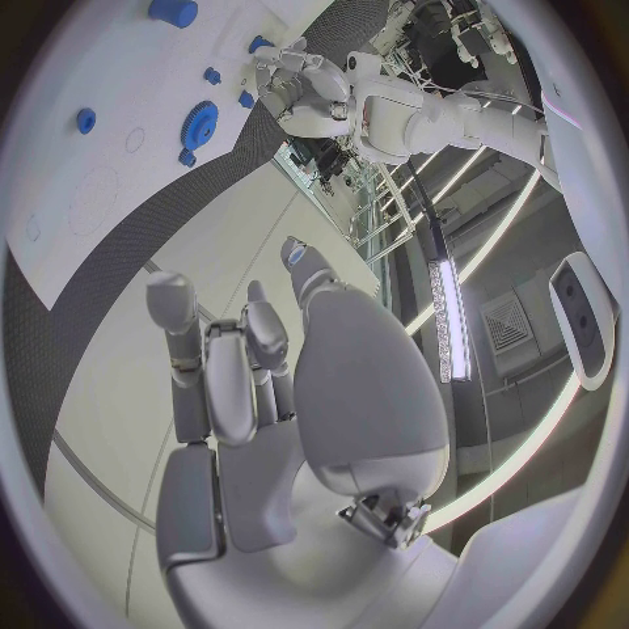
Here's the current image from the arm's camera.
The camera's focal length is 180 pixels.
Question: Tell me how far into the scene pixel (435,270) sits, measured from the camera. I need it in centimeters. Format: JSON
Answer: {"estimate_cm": 55.2}

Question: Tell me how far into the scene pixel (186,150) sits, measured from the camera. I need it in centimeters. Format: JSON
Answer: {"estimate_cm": 16.6}

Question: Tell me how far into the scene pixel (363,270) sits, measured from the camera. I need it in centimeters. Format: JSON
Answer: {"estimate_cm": 141.0}

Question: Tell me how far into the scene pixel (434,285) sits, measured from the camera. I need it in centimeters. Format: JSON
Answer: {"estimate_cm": 54.6}

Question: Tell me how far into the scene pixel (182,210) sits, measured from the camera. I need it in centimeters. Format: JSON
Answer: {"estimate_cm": 28.1}

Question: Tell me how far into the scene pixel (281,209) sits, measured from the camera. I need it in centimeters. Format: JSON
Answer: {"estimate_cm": 121.7}

